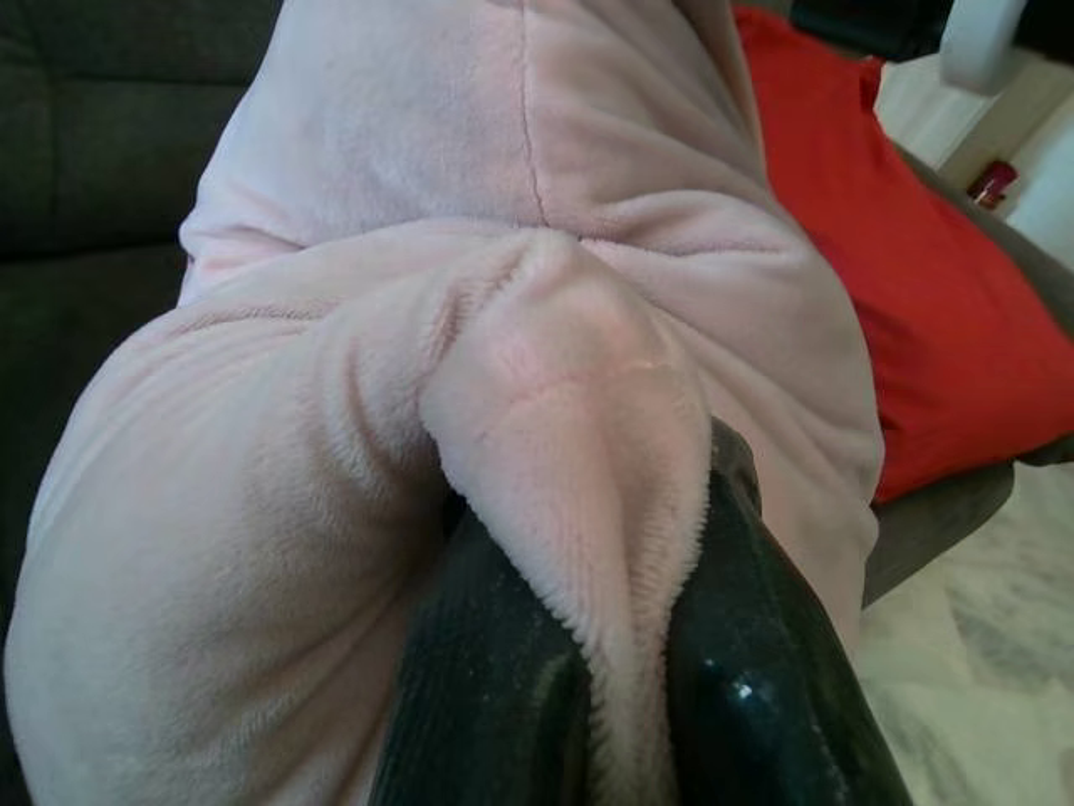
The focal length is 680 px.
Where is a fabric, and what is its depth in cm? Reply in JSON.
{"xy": [497, 256], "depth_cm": 7.1}
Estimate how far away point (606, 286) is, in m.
0.071
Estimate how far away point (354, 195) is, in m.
0.123
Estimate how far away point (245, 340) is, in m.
0.102
